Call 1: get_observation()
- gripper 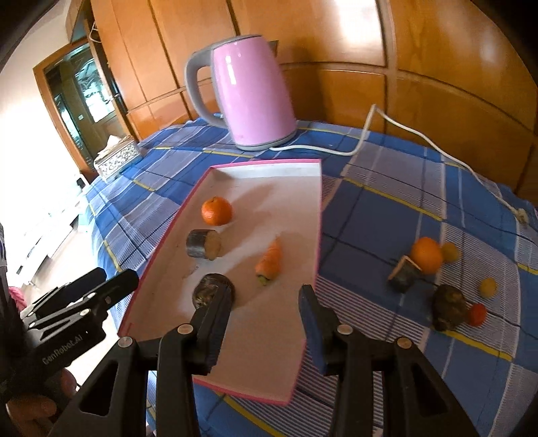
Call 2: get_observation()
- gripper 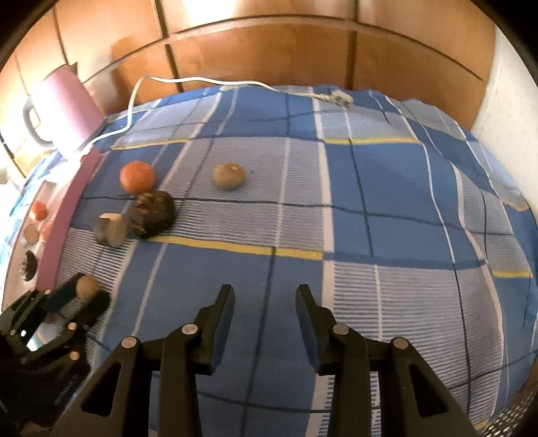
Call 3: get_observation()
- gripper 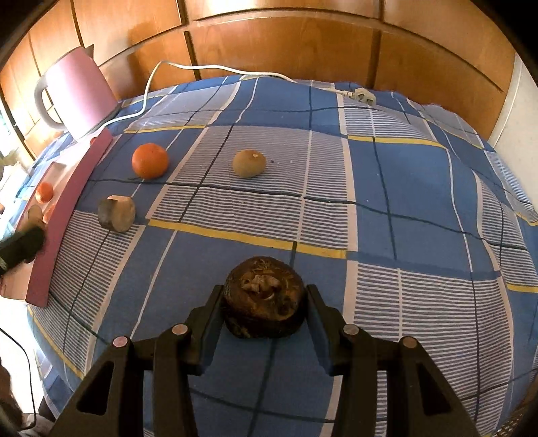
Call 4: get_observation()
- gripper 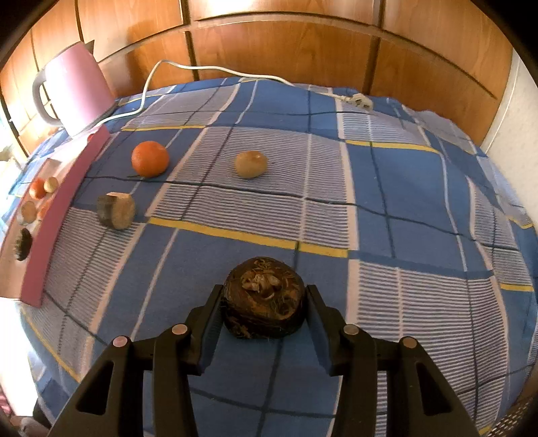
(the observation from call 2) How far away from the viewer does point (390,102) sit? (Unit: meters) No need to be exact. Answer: 0.30 m
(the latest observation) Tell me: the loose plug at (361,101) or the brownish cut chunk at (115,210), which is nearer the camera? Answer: The brownish cut chunk
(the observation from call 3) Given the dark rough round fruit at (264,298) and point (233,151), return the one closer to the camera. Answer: The dark rough round fruit at (264,298)
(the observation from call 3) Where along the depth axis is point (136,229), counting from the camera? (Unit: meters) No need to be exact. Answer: 0.16 m
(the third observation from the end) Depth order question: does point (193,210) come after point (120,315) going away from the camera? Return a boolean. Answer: True
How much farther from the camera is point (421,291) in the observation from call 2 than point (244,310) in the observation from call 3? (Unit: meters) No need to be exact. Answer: 0.03 m
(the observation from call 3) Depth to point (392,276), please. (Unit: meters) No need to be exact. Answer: 0.12 m
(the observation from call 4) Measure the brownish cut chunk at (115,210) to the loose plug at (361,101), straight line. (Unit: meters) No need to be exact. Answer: 0.35 m
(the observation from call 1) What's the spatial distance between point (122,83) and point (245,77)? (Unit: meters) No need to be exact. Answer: 1.23 m
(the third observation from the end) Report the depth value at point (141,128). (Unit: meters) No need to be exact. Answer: 0.30 m
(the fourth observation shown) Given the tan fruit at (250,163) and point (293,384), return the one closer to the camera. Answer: Point (293,384)
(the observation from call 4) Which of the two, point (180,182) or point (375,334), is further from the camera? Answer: Point (180,182)
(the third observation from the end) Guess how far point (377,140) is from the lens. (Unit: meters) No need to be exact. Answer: 0.20 m
